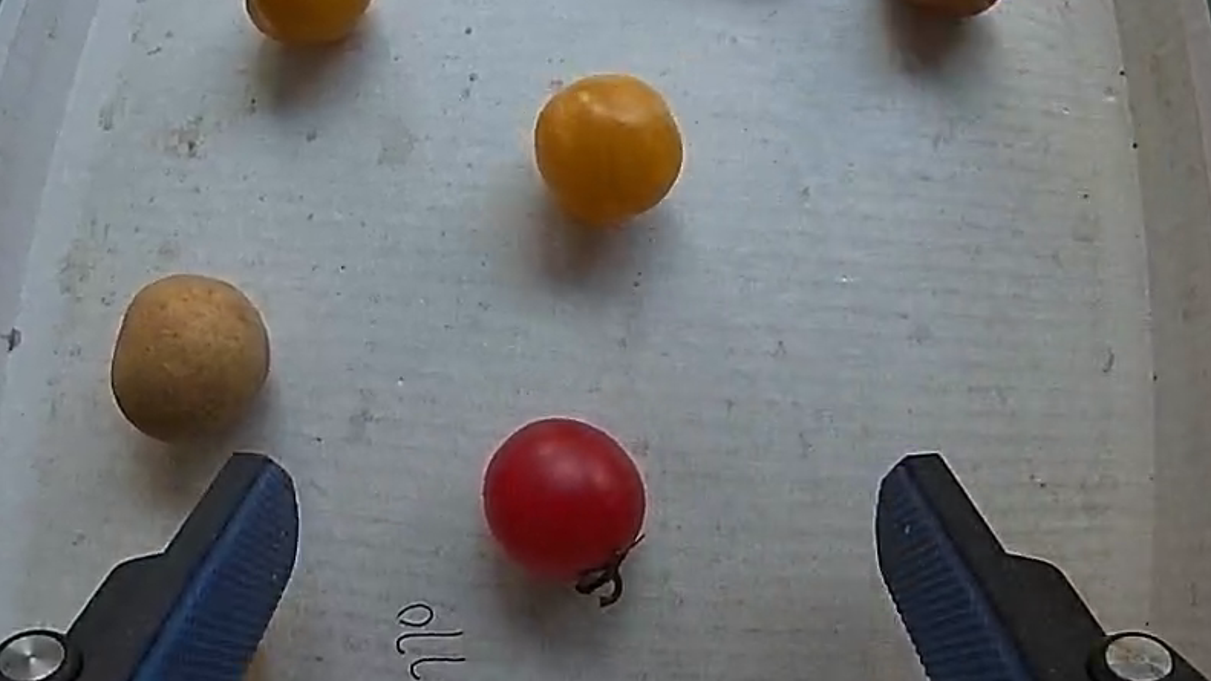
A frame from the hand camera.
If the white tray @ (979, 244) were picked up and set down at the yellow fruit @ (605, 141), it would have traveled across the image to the left.
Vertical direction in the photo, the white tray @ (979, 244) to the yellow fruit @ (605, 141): up.
